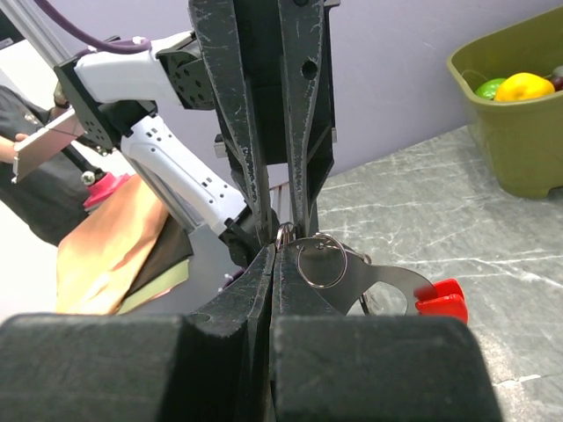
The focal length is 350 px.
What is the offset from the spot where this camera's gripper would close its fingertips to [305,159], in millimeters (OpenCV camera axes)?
(14, -42, 15)

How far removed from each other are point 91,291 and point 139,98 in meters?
0.54

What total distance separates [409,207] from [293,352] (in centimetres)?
60.8

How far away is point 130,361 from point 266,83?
170 mm

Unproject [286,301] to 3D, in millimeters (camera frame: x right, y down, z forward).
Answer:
(0, 23, 85)

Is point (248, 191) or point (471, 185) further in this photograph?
point (471, 185)

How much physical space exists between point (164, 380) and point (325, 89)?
0.600 ft

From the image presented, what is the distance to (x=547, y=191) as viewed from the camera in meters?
0.48

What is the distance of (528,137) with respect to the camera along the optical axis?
431 millimetres

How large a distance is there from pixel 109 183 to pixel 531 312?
137.8 centimetres

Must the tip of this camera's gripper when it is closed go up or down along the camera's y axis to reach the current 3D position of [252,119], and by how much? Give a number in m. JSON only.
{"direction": "up", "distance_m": 0.062}

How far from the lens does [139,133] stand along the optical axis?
480mm

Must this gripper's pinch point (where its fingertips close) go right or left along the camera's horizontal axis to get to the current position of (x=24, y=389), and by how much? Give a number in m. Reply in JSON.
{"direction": "left", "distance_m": 0.018}

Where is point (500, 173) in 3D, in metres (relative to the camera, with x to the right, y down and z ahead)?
(0.316, -0.053, 0.508)

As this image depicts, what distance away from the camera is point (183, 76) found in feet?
1.02

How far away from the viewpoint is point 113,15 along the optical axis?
24.35 inches

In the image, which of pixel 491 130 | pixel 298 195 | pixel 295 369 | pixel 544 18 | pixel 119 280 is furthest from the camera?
pixel 119 280

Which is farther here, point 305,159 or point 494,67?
point 494,67

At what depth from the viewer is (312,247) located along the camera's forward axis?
0.490 ft

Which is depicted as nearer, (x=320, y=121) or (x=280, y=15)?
(x=280, y=15)

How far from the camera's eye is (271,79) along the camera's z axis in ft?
0.59

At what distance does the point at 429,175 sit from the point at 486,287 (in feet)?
0.88

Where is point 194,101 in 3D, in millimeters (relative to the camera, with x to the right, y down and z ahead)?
(-88, -103, 328)

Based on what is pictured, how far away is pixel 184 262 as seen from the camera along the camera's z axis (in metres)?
0.77

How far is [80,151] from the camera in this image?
132.6 cm

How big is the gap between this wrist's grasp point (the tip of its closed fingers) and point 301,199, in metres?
0.03

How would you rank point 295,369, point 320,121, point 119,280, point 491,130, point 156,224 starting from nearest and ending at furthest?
point 295,369 → point 320,121 → point 491,130 → point 119,280 → point 156,224
